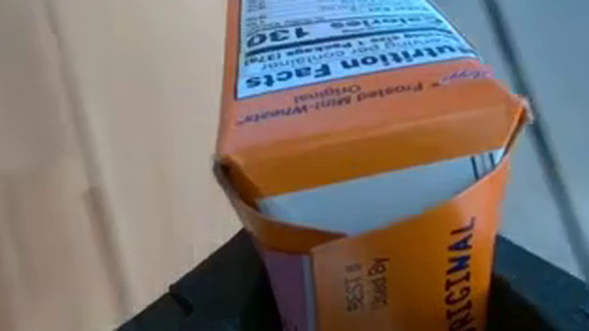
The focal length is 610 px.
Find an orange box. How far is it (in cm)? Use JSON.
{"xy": [371, 121], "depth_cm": 6.9}
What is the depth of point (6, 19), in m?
0.425
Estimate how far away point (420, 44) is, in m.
0.086
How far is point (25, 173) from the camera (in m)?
0.403
